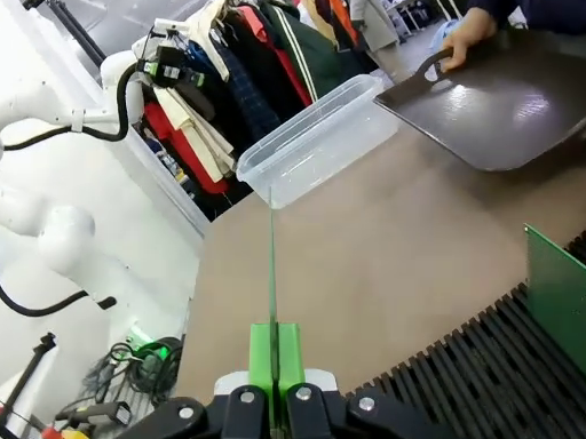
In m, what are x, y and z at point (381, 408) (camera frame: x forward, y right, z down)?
(0.098, 0.024, 0.049)

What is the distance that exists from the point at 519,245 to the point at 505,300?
87 millimetres

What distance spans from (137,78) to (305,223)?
1.811 feet

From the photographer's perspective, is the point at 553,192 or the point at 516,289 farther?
the point at 553,192

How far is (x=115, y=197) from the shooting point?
1.888 meters

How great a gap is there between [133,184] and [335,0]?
90.88 inches

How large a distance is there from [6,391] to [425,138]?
1.368 metres

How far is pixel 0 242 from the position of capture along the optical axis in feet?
6.094

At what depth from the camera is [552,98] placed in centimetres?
40.1

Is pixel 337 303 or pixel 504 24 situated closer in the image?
pixel 337 303

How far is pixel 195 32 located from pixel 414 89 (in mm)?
1539

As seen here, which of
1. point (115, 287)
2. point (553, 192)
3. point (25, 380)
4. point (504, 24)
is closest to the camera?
point (553, 192)

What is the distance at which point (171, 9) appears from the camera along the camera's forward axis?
5.313 meters

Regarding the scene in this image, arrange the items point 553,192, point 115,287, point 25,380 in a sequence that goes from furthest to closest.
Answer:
point 25,380, point 115,287, point 553,192

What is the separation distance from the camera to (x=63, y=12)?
182.5 cm

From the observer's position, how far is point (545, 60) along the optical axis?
0.477 meters

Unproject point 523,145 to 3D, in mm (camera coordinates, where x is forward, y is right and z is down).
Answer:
(371, 235, -76)

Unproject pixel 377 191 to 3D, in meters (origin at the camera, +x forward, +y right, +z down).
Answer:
(0.618, 0.128, -0.043)

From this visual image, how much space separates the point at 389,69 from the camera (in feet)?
10.239

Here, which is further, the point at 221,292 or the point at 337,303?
the point at 221,292

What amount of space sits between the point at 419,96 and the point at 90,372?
3.456 ft

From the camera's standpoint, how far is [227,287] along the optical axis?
653mm

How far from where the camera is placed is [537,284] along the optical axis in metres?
0.234
